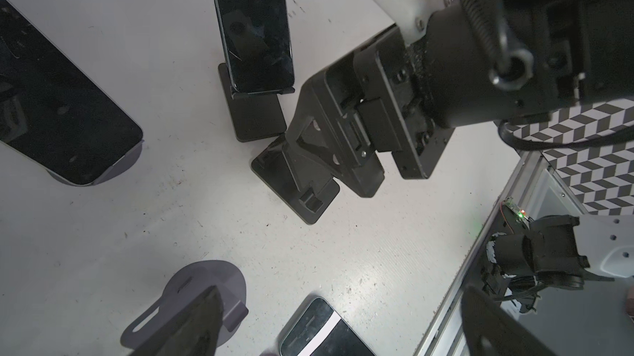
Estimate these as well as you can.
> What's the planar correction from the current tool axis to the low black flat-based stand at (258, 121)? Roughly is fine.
left by 104 millimeters, then down by 30 millimeters
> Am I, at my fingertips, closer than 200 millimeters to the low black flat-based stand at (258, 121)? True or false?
false
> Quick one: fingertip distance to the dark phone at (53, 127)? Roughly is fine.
265 millimeters
